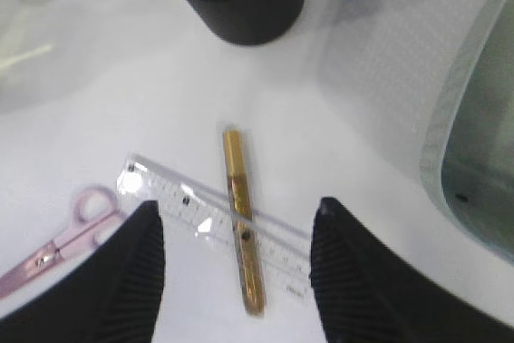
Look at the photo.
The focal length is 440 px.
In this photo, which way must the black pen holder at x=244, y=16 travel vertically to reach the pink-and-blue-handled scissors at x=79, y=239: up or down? down
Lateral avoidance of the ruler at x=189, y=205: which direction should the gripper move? right
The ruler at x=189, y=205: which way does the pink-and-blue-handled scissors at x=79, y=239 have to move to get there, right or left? right
